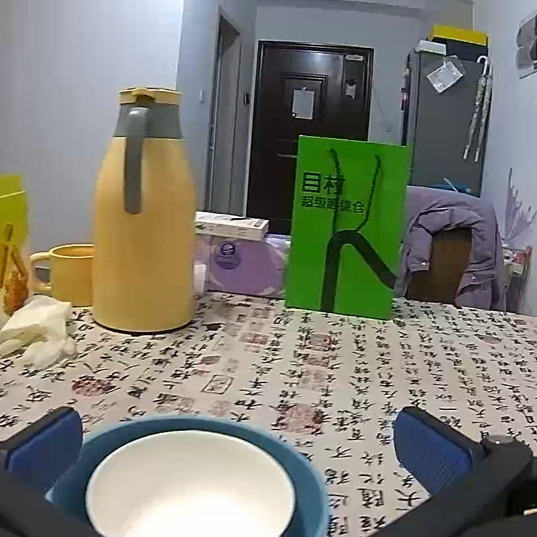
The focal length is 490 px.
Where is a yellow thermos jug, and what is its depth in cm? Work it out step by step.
Pixel: (144, 222)
Edges: (142, 333), (146, 87)
Apparent size = √((146 − 142)² + (333 − 87)²) = 246 px
Actual size ≈ 32.3 cm
Distance from the camera = focal length × actual size ÷ apparent size = 490 × 32.3 ÷ 246 = 64.3 cm
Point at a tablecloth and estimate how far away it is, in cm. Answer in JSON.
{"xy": [340, 372], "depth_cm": 57.5}
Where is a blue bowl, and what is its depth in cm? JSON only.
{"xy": [311, 500], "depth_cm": 26.1}
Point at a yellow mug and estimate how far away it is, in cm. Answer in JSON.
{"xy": [65, 274], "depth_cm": 72.5}
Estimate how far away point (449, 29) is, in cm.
298.4
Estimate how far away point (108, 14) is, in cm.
280.7
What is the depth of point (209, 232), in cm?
81.3
